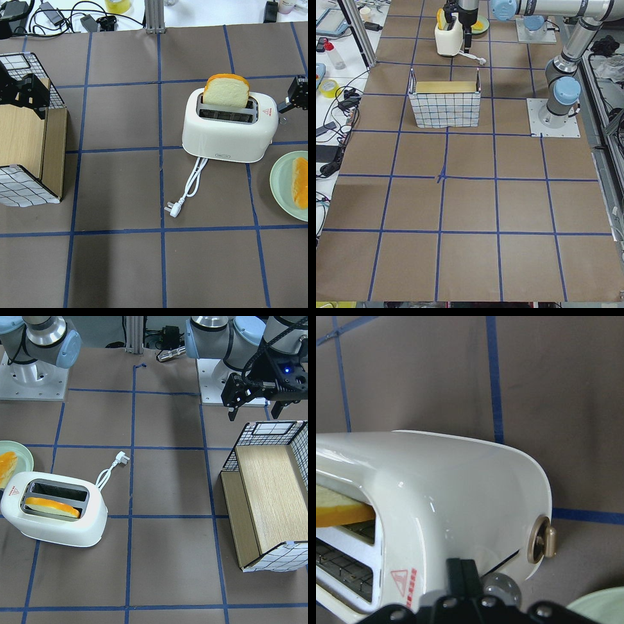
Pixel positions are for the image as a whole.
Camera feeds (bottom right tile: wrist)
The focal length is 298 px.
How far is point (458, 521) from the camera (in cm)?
16.5
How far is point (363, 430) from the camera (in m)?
0.42
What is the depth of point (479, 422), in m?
0.31
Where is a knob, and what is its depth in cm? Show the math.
Location: (502, 587)
Edge pixels: (484, 577), (521, 598)
Apparent size = sqrt((521 - 484)^2 + (598 - 577)^2) = 43 px
Real size ≈ 2.2 cm
Distance = focal length * real size / apparent size = 298 * 2.2 / 43 = 15.2 cm
